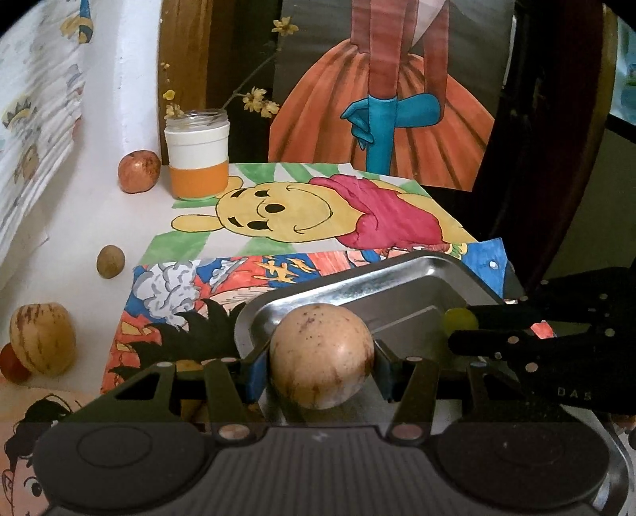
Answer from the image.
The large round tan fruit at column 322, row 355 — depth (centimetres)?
roughly 11.8 cm

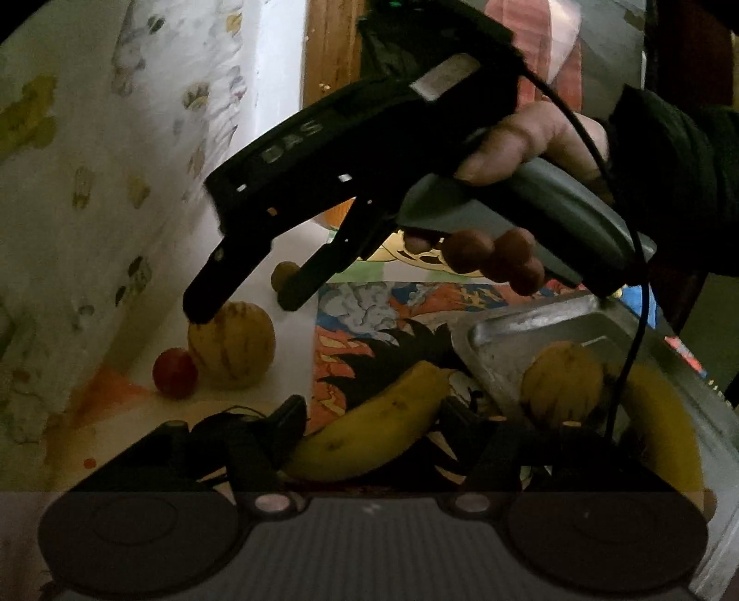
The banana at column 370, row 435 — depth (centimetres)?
roughly 14.4 cm

